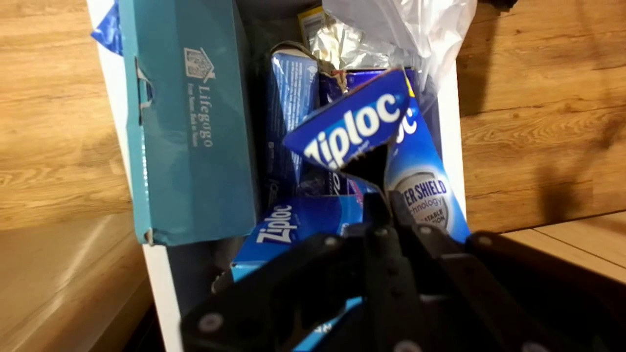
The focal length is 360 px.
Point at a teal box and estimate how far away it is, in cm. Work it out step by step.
Position in the image: (186, 49)
Edge pixels: (127, 124), (248, 115)
Size in pixels = √((248 − 127)² + (124 − 115)²) = 121 px
Actual size ≈ 8.1 cm
Depth = focal length × actual size ÷ size in pixels = 360 × 8.1 ÷ 121 = 24.1 cm
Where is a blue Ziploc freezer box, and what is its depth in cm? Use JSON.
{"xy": [301, 216], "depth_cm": 26.7}
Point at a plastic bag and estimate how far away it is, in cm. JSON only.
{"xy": [422, 26], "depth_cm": 23.8}
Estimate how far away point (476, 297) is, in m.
0.087
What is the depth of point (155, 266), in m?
0.274
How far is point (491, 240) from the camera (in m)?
0.119
